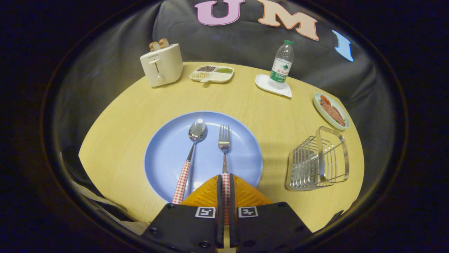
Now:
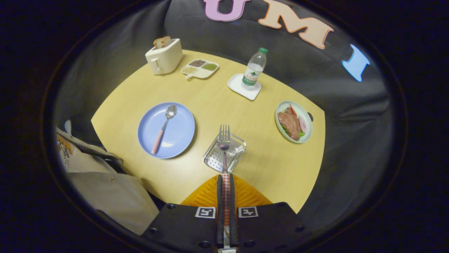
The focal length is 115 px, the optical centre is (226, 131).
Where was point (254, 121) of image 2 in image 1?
[306, 119]
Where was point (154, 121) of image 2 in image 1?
[171, 145]
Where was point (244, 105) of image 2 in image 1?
[286, 105]
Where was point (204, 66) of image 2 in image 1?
[217, 70]
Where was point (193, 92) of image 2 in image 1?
[219, 98]
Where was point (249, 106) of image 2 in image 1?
[292, 104]
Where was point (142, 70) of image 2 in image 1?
[135, 86]
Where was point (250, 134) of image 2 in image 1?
[312, 133]
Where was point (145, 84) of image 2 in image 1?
[142, 100]
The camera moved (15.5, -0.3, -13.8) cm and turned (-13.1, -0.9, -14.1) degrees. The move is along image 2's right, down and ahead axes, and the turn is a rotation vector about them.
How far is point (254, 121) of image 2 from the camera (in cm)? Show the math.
Match in image 1: (306, 119)
Lens distortion: too large to triangulate
Depth ≈ 41.1 cm
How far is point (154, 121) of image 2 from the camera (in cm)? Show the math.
Match in image 1: (171, 145)
Lens distortion: too large to triangulate
Depth ≈ 35.5 cm
